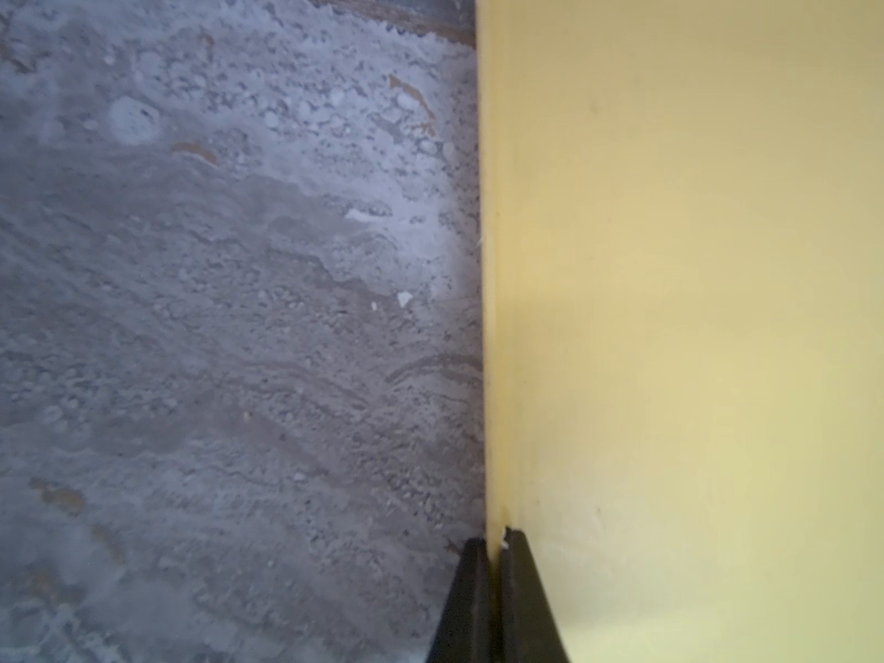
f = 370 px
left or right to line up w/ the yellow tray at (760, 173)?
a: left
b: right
b
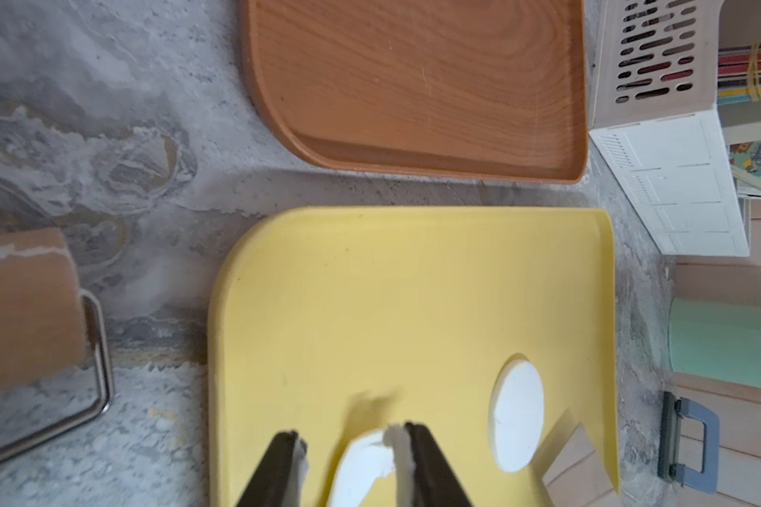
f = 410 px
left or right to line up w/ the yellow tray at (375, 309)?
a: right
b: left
a
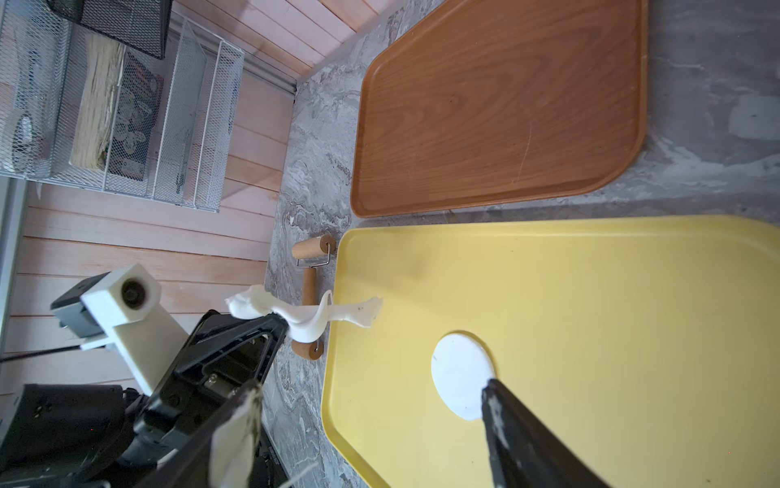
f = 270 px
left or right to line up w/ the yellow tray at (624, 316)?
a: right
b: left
a
